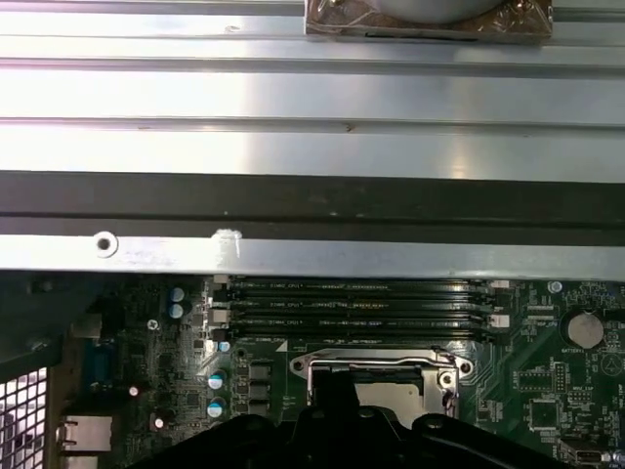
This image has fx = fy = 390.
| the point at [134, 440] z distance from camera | 21.3 cm |
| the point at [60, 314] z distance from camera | 15.2 cm |
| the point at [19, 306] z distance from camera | 12.6 cm |
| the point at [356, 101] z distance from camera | 25.4 cm |
